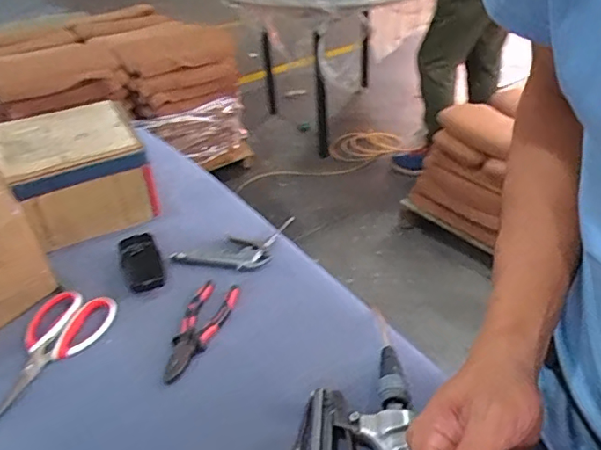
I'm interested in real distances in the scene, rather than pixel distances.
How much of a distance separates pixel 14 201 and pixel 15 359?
186 mm

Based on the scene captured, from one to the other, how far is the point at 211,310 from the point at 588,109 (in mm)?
478

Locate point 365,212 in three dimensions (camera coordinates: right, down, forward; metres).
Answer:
(0.274, -0.054, 2.113)

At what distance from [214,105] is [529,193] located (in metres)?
1.855

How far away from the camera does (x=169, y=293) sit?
664 mm

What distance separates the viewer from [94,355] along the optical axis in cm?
58.0

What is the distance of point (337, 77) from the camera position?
2.050 meters

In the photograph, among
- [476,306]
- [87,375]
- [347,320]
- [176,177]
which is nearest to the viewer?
[87,375]

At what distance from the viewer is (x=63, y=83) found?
5.653ft

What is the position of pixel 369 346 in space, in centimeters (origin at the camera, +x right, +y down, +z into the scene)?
(8.0, 14.3, 58.9)

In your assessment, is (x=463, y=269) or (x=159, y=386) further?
(x=463, y=269)

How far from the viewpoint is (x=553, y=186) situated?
0.361 m

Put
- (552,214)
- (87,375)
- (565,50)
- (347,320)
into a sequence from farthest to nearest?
1. (347,320)
2. (87,375)
3. (552,214)
4. (565,50)

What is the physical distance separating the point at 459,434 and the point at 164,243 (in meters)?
0.538

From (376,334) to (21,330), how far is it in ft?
1.446

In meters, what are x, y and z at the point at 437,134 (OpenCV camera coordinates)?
(0.467, -0.310, 1.713)

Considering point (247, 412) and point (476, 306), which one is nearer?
point (247, 412)

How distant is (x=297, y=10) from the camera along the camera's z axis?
1887 millimetres

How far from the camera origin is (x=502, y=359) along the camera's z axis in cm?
32.4

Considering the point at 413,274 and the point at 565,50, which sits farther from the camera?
the point at 413,274

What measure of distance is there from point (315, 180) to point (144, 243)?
1.620m

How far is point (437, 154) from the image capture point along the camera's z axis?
1676mm

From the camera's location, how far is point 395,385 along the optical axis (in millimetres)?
507
